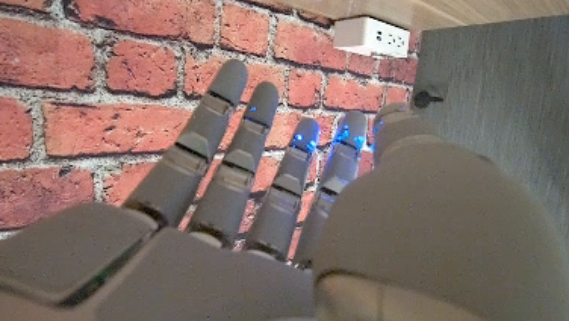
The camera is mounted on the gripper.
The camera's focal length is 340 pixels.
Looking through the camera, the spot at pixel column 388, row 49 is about 61.5 cm away.
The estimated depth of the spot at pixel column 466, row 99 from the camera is 170.3 cm.
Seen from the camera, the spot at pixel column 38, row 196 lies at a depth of 36.9 cm.
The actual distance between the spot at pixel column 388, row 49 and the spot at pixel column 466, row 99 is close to 131.8 cm.
